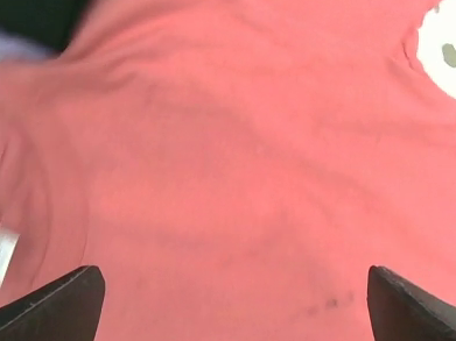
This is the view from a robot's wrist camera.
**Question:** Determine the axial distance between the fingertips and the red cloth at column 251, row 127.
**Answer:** Approximately 156 millimetres.

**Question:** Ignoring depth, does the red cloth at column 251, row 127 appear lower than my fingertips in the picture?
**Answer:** No.

